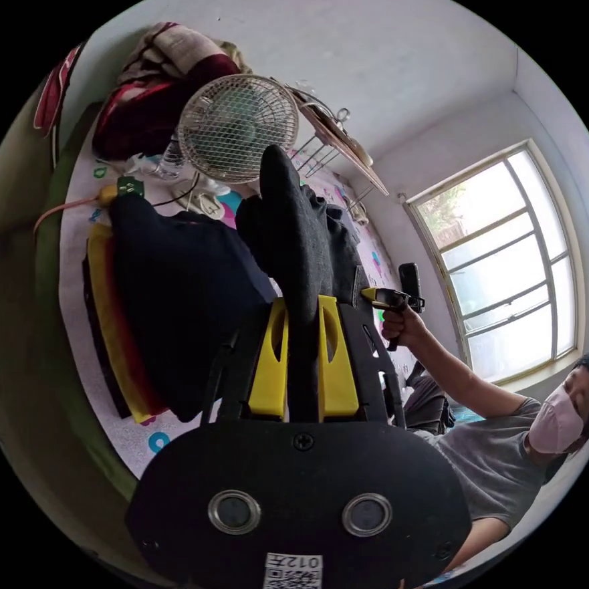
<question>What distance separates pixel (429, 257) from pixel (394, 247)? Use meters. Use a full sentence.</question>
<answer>The distance separating pixel (429, 257) and pixel (394, 247) is roughly 0.39 meters.</answer>
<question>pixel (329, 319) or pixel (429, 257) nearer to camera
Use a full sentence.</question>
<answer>Of pixel (329, 319) and pixel (429, 257), the lower depth value goes to pixel (329, 319).</answer>
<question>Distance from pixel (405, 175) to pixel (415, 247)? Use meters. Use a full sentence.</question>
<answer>The distance separating pixel (415, 247) and pixel (405, 175) is roughly 0.72 meters.</answer>
